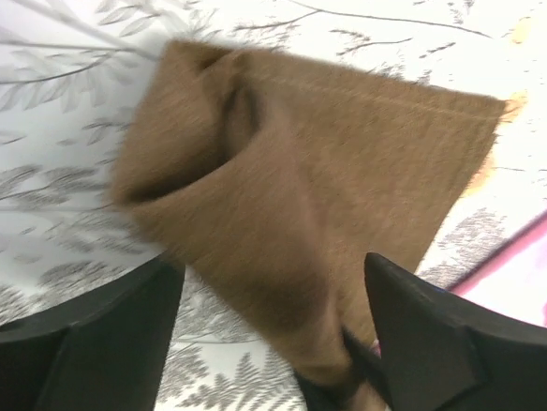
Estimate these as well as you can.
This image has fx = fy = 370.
The picture puts the napkin at pixel [303, 175] at a depth of 14.7 cm.
The estimated depth of pixel [118, 62] from the camera is 10.5 cm.
Pixel [379, 148] sits 15.8 cm from the camera.
From the lens, pixel [145, 237] is about 14.1 cm away.
Looking through the camera, pixel [415, 137] is about 16.3 cm away.
